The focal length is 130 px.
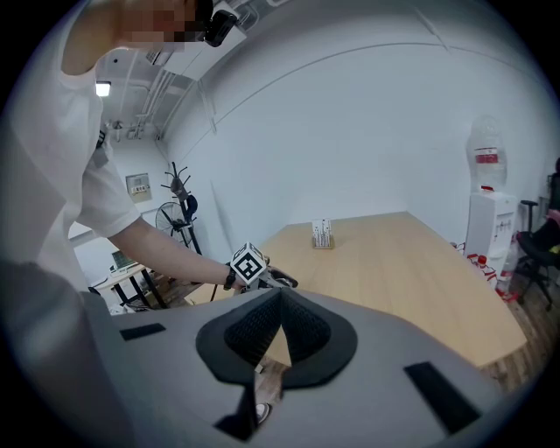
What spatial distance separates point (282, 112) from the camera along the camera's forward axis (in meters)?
0.970

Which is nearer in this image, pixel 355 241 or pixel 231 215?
pixel 355 241

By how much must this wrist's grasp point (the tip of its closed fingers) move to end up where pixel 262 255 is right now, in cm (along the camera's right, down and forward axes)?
(-4.6, 3.7, 23.8)

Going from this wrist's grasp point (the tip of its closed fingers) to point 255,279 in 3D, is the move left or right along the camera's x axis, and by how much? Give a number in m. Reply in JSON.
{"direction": "left", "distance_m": 0.056}

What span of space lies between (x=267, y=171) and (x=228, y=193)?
62.7cm

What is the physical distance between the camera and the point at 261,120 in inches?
42.41

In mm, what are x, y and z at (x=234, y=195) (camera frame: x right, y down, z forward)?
(-558, -319, 1505)

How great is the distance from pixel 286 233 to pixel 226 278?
2.367 feet

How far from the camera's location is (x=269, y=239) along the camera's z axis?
96.9cm

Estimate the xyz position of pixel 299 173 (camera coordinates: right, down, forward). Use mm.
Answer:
(150, -414, 1079)

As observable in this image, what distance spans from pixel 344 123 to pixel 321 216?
760 millimetres

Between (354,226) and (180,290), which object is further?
(180,290)

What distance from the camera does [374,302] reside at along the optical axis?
26.0 cm

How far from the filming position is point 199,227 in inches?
84.67

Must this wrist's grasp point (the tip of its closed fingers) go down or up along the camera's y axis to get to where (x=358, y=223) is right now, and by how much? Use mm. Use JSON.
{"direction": "up", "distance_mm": 45}

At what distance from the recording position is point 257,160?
122.4cm

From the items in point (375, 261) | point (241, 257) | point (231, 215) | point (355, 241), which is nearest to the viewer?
point (241, 257)

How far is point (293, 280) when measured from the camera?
39.9 cm

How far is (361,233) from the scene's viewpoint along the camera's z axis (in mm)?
662

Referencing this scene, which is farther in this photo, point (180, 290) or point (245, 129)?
point (180, 290)

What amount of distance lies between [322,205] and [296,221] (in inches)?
11.54

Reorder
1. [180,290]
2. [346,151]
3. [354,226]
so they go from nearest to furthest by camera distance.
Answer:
[354,226]
[346,151]
[180,290]

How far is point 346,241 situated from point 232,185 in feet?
4.464

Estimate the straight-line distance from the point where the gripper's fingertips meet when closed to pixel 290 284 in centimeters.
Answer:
30.7

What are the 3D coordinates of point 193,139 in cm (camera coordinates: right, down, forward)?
(-134.2, -126.3, 160.3)

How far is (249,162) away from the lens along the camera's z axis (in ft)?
4.182

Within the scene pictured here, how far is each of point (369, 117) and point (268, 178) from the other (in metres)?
0.988
